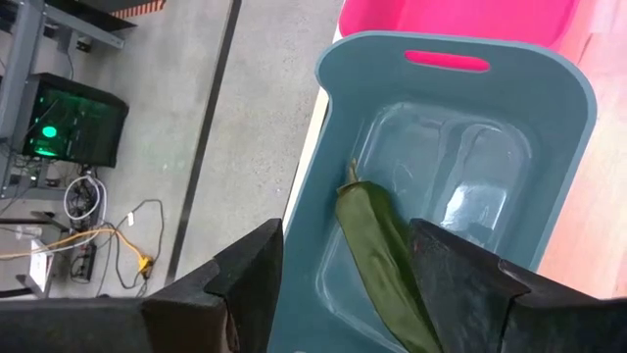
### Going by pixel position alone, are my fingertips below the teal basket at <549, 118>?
yes

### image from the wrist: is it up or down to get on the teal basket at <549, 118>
up

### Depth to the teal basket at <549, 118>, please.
6.4 inches

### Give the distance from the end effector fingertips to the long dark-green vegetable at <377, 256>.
4.2 inches

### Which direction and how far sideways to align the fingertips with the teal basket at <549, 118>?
right 4.3 inches

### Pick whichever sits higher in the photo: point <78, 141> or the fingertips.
point <78, 141>

